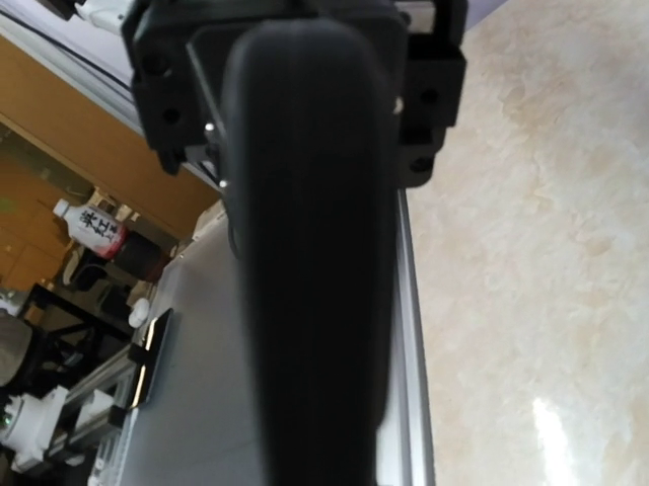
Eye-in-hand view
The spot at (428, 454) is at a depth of 0.313 m.
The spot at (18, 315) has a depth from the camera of 2.797 m.
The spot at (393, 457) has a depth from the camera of 0.331 m.
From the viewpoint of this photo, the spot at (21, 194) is 5.074 m away.
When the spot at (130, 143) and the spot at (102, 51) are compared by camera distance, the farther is the spot at (130, 143).
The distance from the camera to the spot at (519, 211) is 0.371 m.
